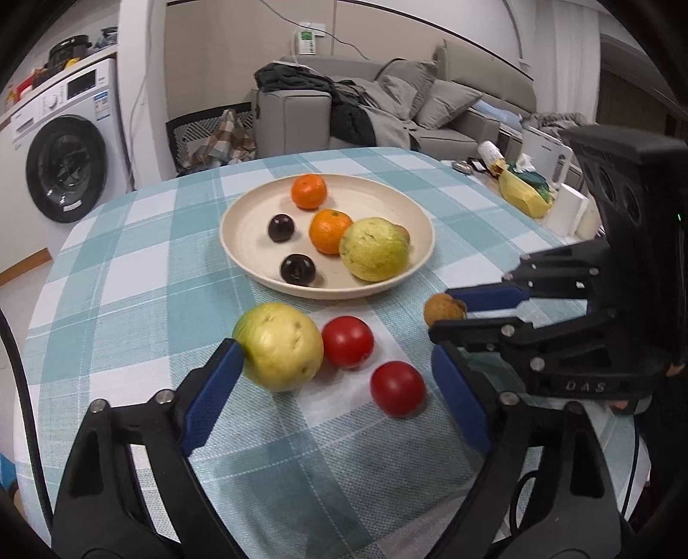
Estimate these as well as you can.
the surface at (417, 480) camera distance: 4 in
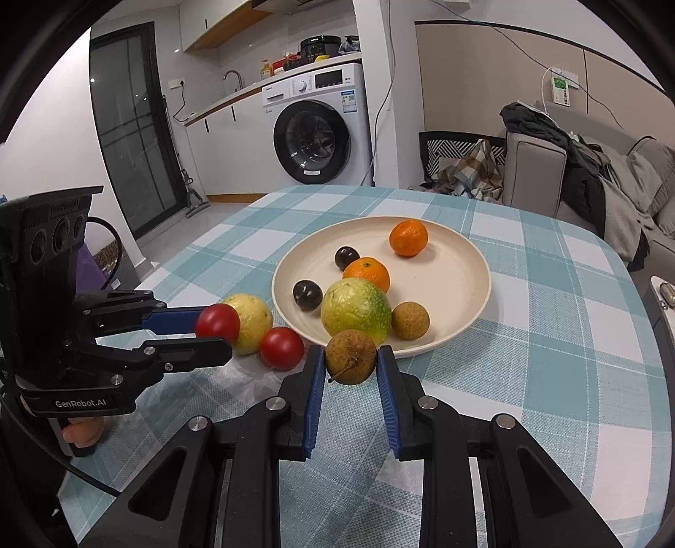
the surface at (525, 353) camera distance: 7 in
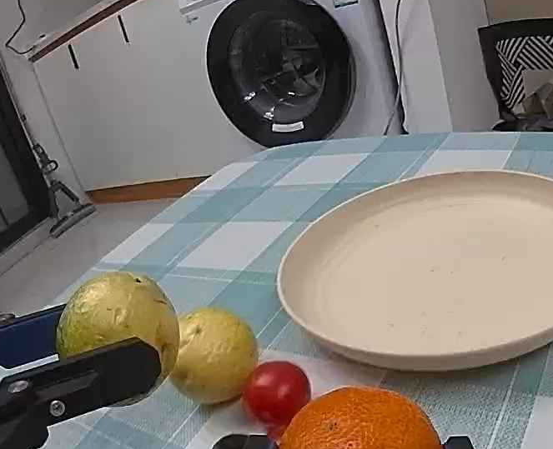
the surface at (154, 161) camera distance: 84 in
